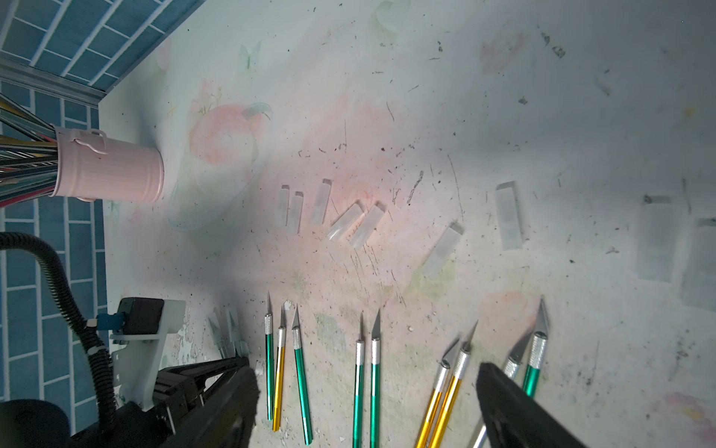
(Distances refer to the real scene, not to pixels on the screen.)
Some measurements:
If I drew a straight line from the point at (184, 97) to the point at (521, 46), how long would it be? 45.0 centimeters or so.
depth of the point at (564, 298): Approximately 16.7 centimeters.
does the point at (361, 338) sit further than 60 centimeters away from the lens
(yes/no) no
